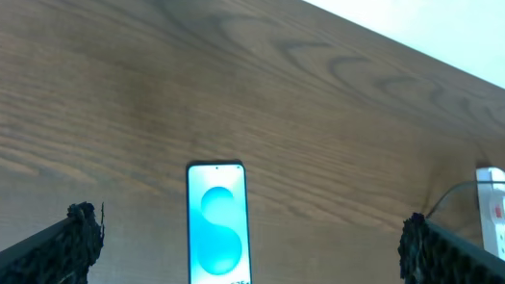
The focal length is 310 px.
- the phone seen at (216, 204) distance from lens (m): 0.38
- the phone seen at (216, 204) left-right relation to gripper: left
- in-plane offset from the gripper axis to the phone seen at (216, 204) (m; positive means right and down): (-0.04, 0.18)
